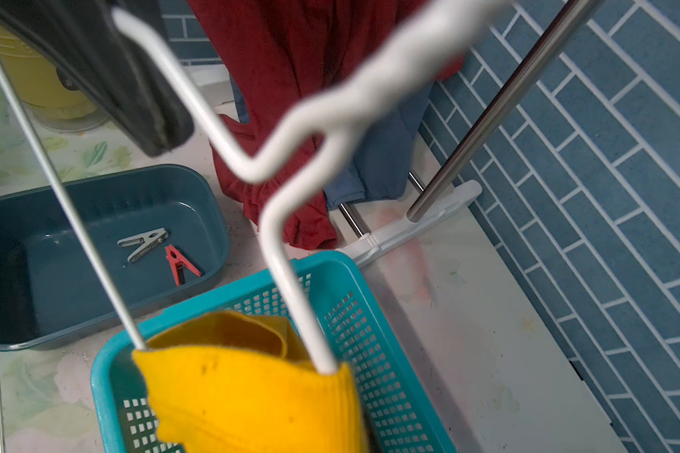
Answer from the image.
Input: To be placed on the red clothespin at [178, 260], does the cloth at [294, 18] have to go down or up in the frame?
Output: down
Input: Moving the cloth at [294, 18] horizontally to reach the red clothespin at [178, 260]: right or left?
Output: left
